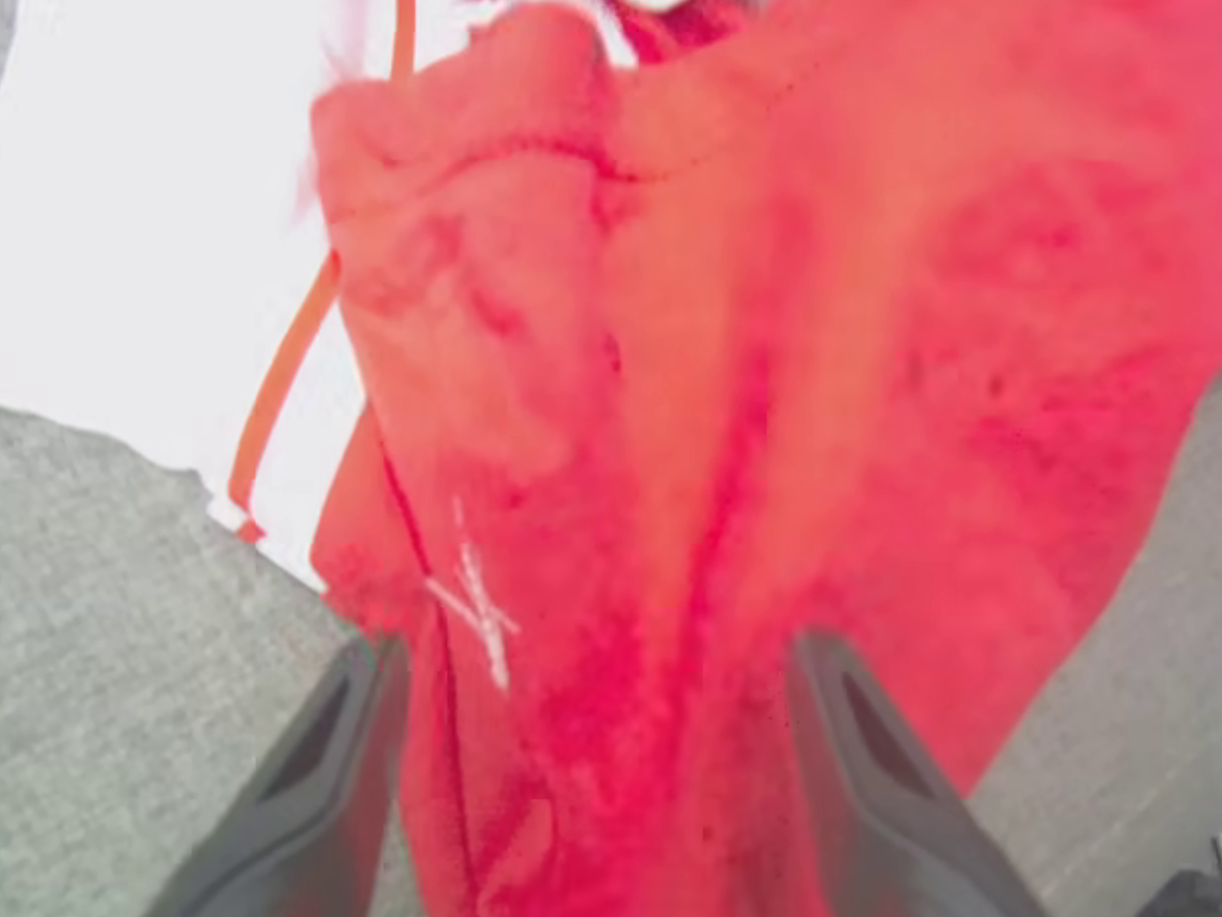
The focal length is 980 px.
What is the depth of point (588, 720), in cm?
12.8
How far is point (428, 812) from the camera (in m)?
0.128
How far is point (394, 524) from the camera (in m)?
0.135
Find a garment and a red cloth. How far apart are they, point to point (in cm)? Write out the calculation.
Garment: pixel (120, 306), depth ~ 14.7 cm
Red cloth: pixel (811, 290), depth ~ 14.4 cm
Offset in the image plane ~ 10.4 cm
Depth offset = 14.7 - 14.4 = 0.3 cm
Straight-line distance = sqrt(offset in the image plane**2 + depth offset**2) = sqrt(10.4**2 + 0.3**2) = 10.4 cm
